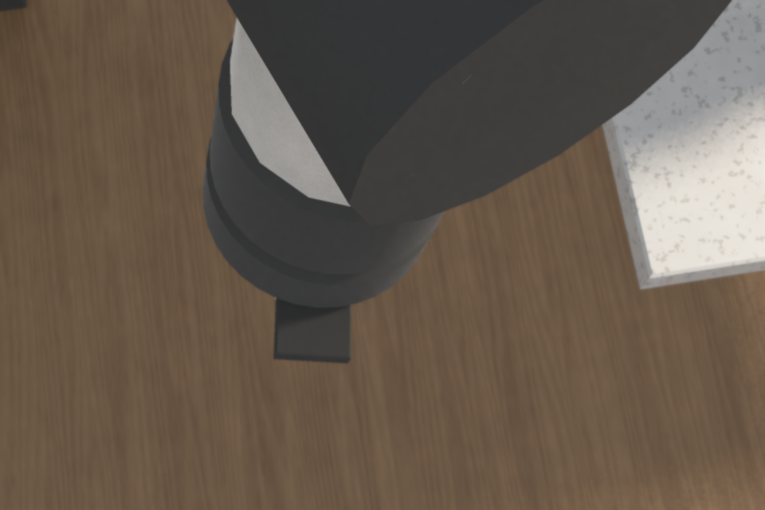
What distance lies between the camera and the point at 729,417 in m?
1.444

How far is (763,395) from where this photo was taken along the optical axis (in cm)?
145.2

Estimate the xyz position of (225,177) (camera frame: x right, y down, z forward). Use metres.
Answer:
(-0.041, -0.020, 0.284)

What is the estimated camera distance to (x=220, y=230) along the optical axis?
1.019 ft

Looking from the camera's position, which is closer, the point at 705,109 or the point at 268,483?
the point at 705,109

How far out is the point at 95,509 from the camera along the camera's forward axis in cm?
142.2

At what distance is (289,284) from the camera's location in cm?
30.7

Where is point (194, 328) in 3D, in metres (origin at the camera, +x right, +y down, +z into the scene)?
(-0.255, 0.100, 1.488)

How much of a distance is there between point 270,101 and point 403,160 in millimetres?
58

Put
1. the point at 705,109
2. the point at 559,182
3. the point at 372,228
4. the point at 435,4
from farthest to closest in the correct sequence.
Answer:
the point at 559,182, the point at 705,109, the point at 372,228, the point at 435,4

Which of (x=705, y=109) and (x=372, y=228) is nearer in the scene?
(x=372, y=228)

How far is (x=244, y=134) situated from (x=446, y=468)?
1.211 m

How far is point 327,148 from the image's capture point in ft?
0.635

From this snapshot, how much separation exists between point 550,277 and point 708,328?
0.222 meters

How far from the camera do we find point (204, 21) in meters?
1.618

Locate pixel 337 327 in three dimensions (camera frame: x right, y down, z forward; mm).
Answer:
(-13, 22, 324)

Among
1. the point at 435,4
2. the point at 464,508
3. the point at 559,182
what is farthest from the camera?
the point at 559,182

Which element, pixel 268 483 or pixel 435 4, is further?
pixel 268 483

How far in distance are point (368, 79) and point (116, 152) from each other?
1441mm

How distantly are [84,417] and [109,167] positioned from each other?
1.160ft

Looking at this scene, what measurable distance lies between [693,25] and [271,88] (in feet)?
0.286

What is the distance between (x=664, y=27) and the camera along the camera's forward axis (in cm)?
20.2

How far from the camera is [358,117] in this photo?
0.585 ft
